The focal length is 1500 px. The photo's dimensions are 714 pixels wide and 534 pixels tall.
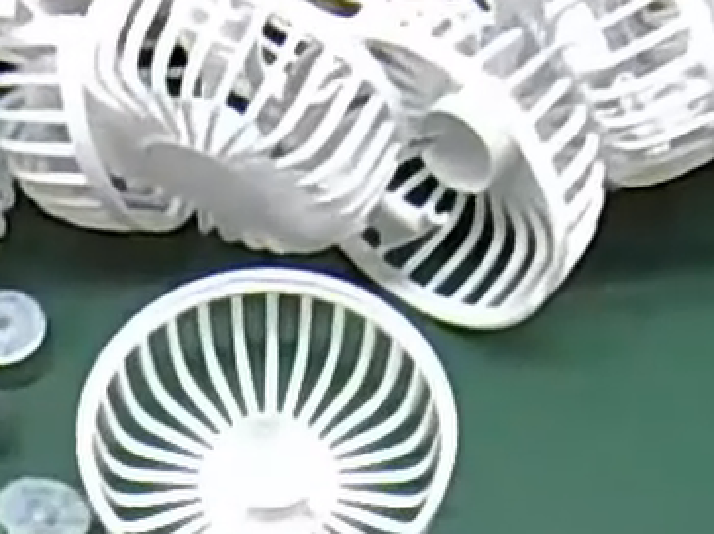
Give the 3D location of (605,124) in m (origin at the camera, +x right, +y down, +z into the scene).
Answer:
(0.062, -0.036, 0.378)

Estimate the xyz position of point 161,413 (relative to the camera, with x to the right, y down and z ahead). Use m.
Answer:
(-0.050, 0.037, 0.386)

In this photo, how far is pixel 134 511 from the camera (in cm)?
37.0

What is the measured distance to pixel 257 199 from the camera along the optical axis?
1.244ft

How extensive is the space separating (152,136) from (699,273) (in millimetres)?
165

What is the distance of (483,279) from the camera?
41.3 cm

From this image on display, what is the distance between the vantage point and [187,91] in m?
0.402

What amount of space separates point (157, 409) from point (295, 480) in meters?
0.040

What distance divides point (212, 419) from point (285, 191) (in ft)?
0.205

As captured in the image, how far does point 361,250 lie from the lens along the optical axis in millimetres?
426

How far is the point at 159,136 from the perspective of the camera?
38.2 centimetres

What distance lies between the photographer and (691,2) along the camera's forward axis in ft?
1.182

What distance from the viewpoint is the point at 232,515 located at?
1.221 feet

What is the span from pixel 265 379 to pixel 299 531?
4.4 centimetres

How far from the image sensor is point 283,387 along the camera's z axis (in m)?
0.396

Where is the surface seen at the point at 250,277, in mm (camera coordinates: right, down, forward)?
(-28, 3, 388)
